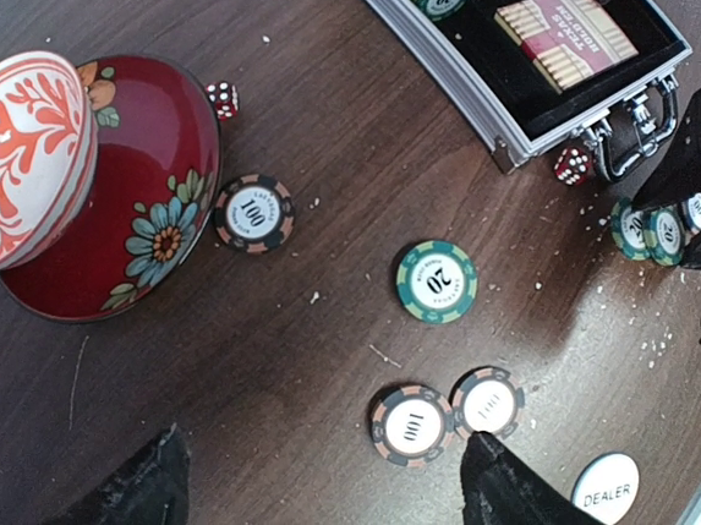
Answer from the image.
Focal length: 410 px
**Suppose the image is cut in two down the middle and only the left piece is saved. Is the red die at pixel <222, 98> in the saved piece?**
Yes.

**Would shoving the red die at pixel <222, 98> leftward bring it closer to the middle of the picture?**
No.

